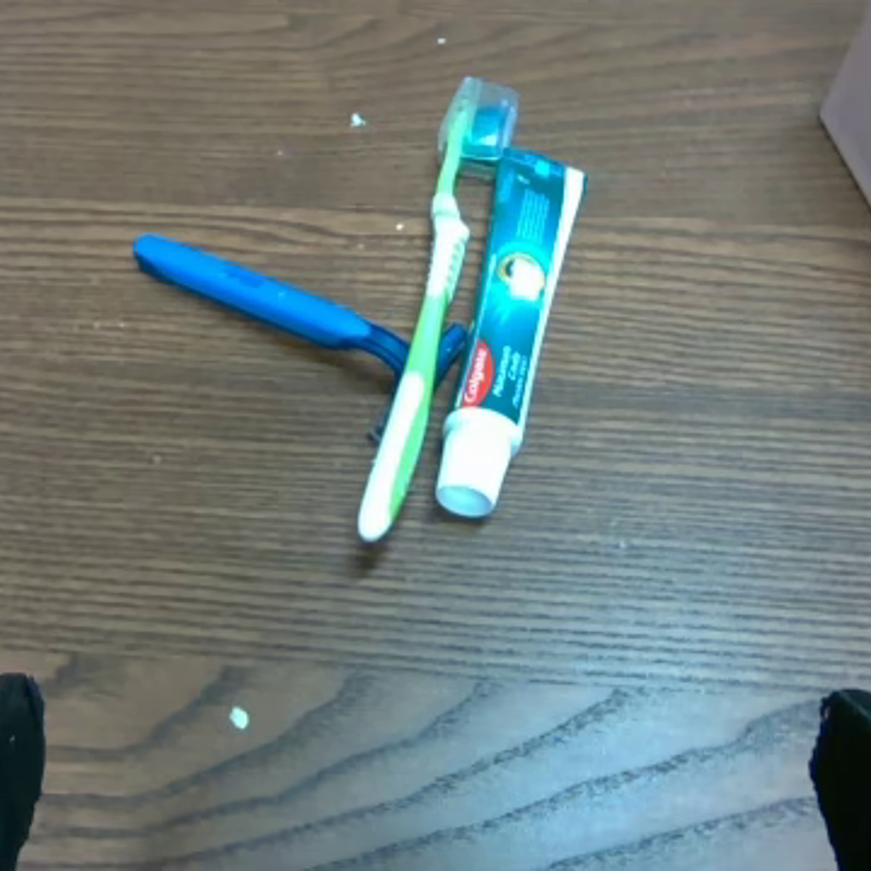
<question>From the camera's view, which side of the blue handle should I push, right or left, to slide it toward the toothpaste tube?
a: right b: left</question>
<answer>b</answer>
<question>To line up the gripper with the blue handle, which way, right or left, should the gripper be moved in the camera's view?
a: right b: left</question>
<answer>b</answer>
